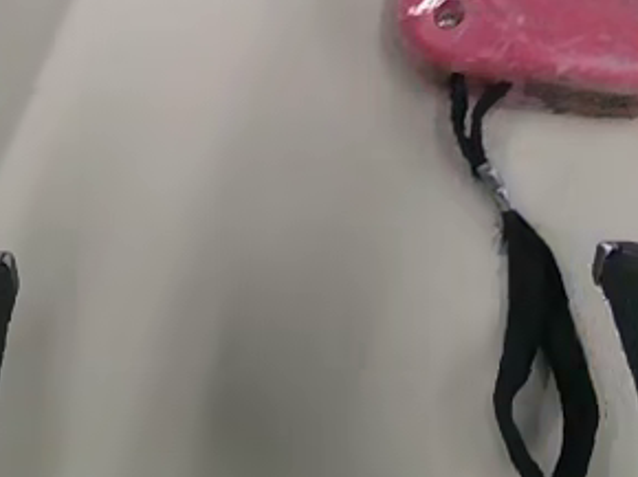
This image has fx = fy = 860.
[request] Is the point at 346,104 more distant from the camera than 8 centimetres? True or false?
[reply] True.
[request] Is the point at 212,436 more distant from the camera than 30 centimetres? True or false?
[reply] False.
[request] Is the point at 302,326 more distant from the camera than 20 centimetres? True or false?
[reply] False.
